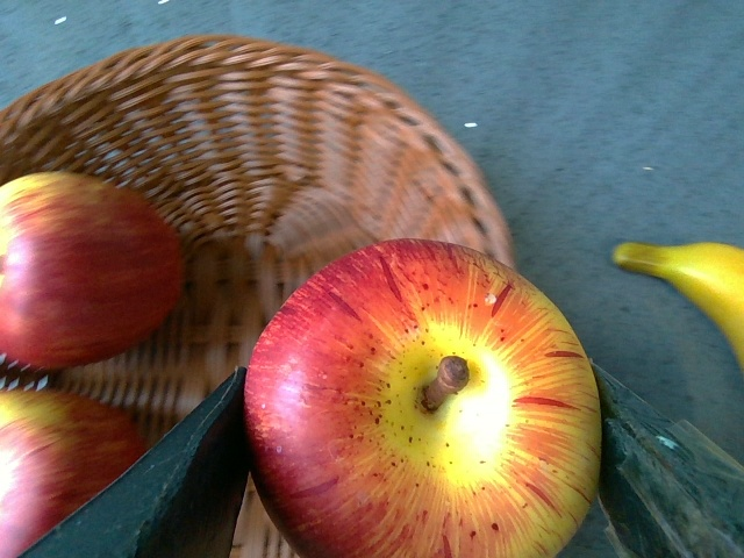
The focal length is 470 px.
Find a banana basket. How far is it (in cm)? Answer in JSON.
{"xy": [283, 156], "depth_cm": 24.4}
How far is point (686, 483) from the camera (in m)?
0.07
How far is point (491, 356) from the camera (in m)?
0.08
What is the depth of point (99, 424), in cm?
15.8
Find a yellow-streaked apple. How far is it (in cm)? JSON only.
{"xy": [68, 444], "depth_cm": 14.2}
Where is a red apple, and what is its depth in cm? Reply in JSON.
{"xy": [380, 464], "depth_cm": 7.3}
